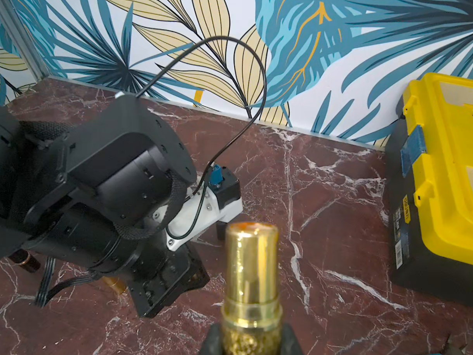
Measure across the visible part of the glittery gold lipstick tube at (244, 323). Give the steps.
Actual size ~ 1.8 cm
Opposite edges: (222, 323), (280, 323)
Size in the image = 280 - 222 = 58 px
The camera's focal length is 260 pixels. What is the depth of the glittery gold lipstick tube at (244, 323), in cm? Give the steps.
Distance from the camera = focal length * actual size / size in the image = 260 * 1.8 / 58 = 8.1 cm
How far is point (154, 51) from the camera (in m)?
0.663
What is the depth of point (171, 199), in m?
0.189
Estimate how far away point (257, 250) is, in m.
0.075
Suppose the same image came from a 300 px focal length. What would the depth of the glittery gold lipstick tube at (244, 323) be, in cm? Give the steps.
Distance from the camera = focal length * actual size / size in the image = 300 * 1.8 / 58 = 9.3 cm
